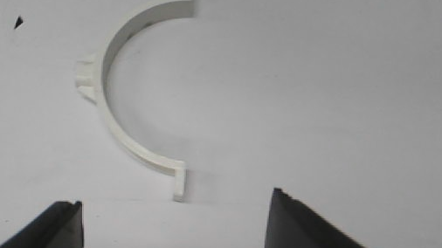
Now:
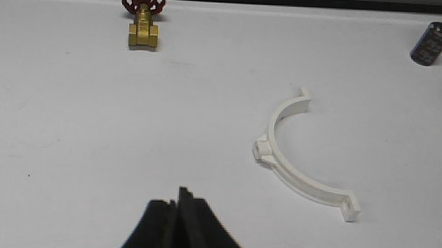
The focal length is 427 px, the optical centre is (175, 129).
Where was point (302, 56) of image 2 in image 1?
out of view
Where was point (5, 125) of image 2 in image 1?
[71, 21]
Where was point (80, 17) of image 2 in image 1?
out of view
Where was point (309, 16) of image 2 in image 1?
out of view
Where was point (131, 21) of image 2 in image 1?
out of view
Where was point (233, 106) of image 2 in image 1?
[397, 14]
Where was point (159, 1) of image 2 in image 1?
out of view
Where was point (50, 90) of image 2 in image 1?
out of view
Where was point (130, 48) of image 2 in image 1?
out of view
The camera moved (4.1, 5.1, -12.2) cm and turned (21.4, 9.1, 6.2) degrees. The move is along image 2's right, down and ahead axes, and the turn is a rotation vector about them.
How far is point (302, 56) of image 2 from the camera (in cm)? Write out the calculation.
Same point in image 1: out of view, so can't triangulate
Depth by eye ~ 53.0 cm
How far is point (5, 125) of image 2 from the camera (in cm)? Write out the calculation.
Same point in image 1: (71, 21)
Lens distortion: small
Corrected for the turn = (71, 21) rotated by (-21.4, -9.1, -6.2) degrees = (-5, 198)
Parallax in y = 198 - 125 = 73 px
Pixels from centre = 198 - 129 = 69 px
Depth = (focal length * move down - pixels from centre * move ahead) / parallax = (427 * 5.1 - 69 * (-12.2)) / 73 = (2177.7 - (-841.8)) / 73 = 3019.5 / 73 = 41.4 cm
